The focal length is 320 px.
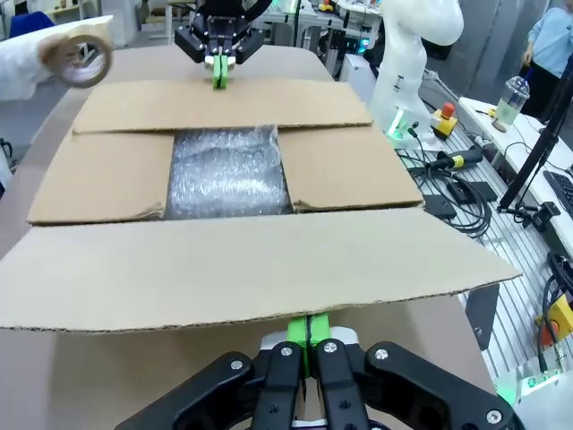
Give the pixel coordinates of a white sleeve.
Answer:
(18, 67)

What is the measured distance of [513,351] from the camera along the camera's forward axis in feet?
1.452

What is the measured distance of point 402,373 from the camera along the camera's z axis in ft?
0.288

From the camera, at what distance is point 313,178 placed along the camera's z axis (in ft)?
0.975

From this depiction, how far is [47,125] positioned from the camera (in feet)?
1.517

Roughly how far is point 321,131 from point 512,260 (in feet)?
1.835

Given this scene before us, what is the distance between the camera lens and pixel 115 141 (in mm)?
290

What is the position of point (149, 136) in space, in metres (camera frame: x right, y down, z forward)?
(-0.139, -0.084, 0.306)

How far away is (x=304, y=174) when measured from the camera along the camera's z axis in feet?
0.986

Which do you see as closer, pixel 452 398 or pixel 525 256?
pixel 452 398

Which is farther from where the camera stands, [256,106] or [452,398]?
[256,106]

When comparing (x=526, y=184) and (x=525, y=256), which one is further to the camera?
(x=526, y=184)

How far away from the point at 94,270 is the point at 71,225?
3.38 inches

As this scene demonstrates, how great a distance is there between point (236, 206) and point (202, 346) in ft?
0.437

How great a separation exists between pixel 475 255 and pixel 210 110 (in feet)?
0.977

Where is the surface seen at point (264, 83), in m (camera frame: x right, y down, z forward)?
(-0.026, -0.177, 0.403)

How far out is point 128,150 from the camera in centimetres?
28.4

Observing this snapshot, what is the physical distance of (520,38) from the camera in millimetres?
2587
